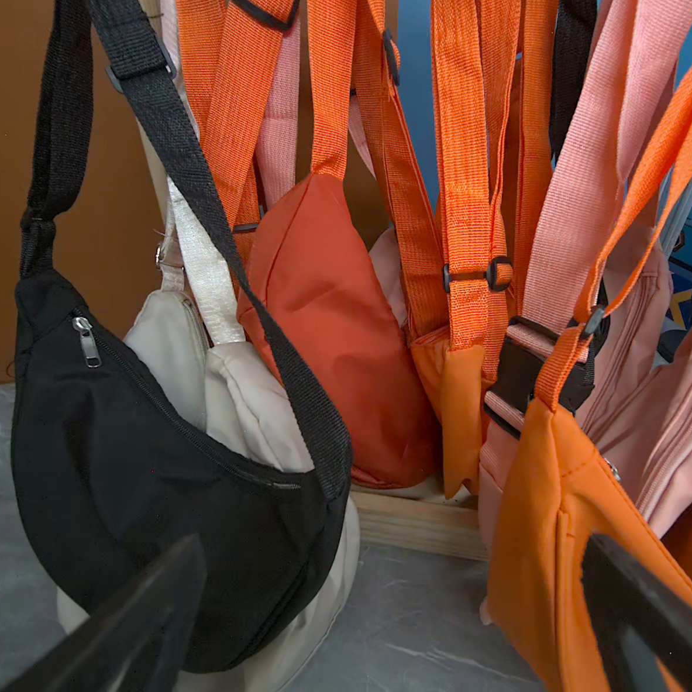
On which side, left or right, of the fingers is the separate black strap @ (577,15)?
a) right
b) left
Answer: a
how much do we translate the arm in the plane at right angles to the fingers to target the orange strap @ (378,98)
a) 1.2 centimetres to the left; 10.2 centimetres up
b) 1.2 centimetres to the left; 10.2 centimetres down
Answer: a
